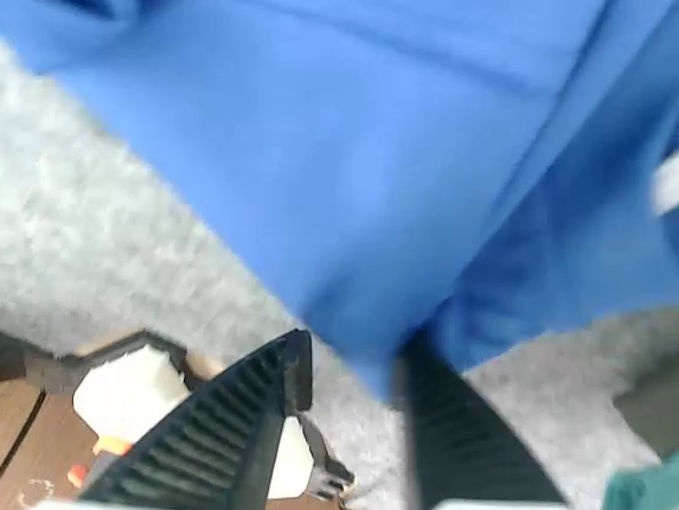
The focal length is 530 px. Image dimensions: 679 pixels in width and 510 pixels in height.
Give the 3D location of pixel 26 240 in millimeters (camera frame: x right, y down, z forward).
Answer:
(-109, -5, 190)

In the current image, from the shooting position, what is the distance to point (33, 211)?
0.584 feet

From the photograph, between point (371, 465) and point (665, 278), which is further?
point (371, 465)

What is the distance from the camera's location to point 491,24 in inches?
4.03

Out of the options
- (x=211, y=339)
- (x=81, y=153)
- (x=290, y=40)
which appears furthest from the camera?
(x=211, y=339)

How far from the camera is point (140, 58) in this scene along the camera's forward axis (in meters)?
0.12

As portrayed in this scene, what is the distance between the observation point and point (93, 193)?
0.17m

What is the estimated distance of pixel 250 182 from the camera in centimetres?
13.5

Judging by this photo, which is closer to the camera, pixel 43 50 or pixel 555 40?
pixel 555 40

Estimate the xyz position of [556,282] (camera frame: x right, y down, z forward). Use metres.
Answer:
(0.050, 0.006, 0.123)

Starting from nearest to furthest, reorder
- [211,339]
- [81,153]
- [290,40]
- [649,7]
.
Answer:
[649,7]
[290,40]
[81,153]
[211,339]

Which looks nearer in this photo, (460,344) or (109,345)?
(460,344)

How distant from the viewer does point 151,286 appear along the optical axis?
190 mm

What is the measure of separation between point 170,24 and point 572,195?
95mm

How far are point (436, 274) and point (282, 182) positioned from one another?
0.04 metres

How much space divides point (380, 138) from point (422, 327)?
4.8 cm

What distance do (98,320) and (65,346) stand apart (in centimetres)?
3.5

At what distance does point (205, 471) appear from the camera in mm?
87

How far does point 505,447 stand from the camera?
9.2 cm

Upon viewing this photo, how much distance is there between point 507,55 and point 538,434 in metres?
0.14

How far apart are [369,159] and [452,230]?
0.03 metres

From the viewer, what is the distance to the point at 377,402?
0.676 feet

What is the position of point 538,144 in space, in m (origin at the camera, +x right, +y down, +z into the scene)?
(0.042, -0.023, 0.112)
